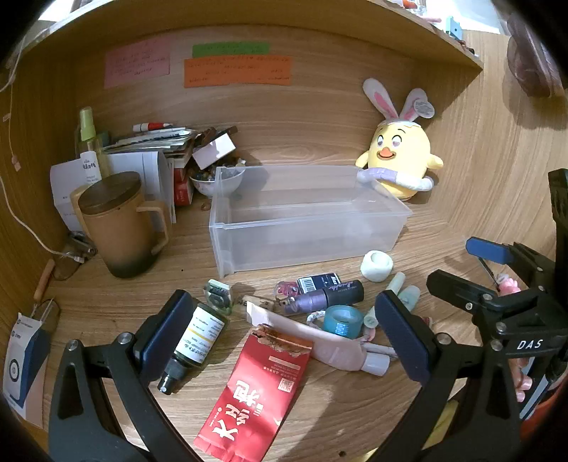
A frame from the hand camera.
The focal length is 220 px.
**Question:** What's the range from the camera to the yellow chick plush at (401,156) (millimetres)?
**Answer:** 374 mm

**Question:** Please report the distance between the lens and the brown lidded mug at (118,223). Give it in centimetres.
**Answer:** 18.9 cm

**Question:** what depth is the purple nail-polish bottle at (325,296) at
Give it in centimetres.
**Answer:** 21.4 cm

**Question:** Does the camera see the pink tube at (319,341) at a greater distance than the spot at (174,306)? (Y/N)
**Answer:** Y

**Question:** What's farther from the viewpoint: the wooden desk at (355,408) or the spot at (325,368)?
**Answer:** the spot at (325,368)

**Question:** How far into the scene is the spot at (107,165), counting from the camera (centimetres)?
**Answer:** 22.1 cm

